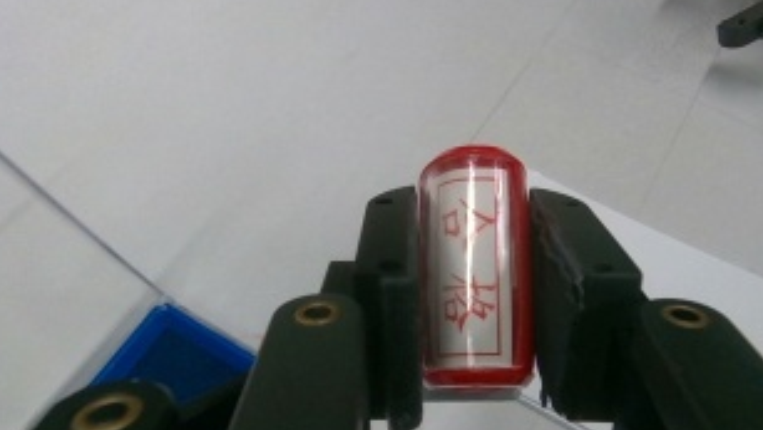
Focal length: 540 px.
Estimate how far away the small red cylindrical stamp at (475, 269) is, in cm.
10.5
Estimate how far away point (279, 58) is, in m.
0.30
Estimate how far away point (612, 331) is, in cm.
8.4
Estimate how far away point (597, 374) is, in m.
0.09
